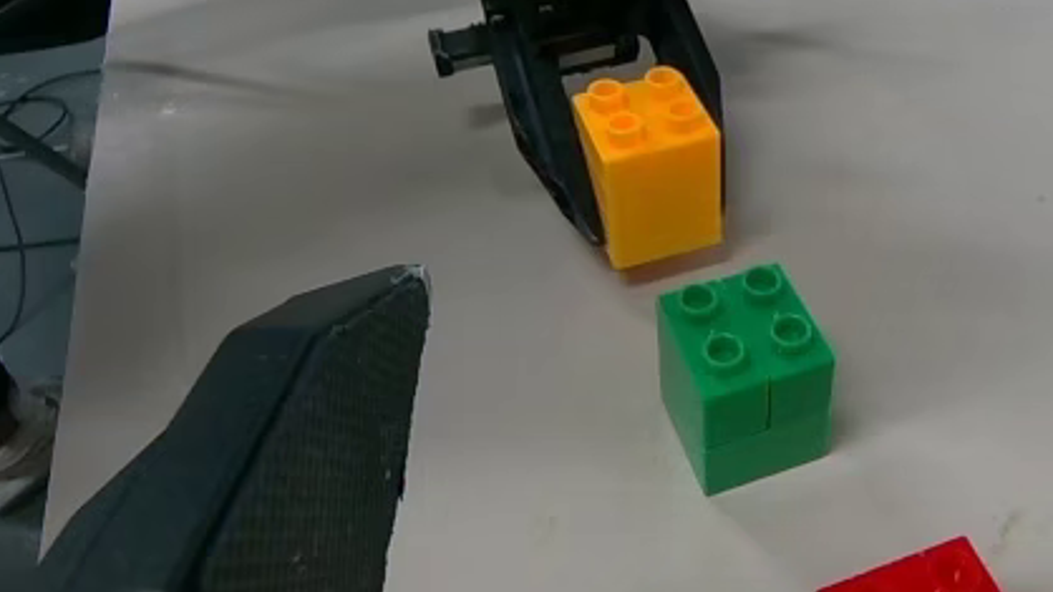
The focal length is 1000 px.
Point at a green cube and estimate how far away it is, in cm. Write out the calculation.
Pixel: (744, 356)
Opposite edges: (716, 280), (779, 469)
Apparent size = √((779 - 716)² + (469 - 280)²) = 199 px
True size ≈ 4.5 cm
Depth = focal length · true size / apparent size = 1000 · 4.5 / 199 = 22.6 cm
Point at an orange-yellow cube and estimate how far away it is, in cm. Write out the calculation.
Pixel: (648, 132)
Opposite edges: (637, 81), (677, 253)
Apparent size = √((677 - 637)² + (253 - 81)²) = 177 px
True size ≈ 4.7 cm
Depth = focal length · true size / apparent size = 1000 · 4.7 / 177 = 26.6 cm
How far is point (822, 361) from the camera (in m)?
0.21
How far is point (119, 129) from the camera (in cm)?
32.7
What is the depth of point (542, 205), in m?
0.29
